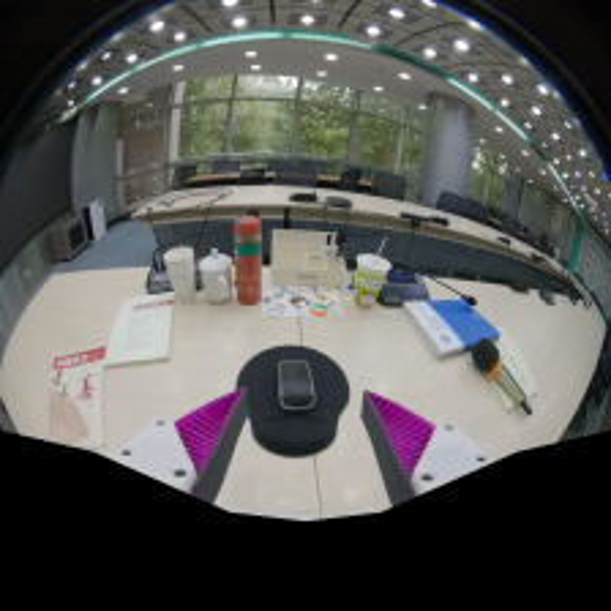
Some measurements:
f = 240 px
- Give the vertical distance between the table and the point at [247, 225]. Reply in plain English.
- The point at [247, 225] is 213 millimetres above the table.
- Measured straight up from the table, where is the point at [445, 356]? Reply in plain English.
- Relative to the table, the height of the point at [445, 356] is 0 millimetres.
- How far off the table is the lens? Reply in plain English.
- The lens's height over the table is 380 millimetres.
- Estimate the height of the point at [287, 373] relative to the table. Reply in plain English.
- Relative to the table, the height of the point at [287, 373] is 17 millimetres.
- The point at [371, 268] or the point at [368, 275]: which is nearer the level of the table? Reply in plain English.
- The one that's lower is the point at [368, 275].
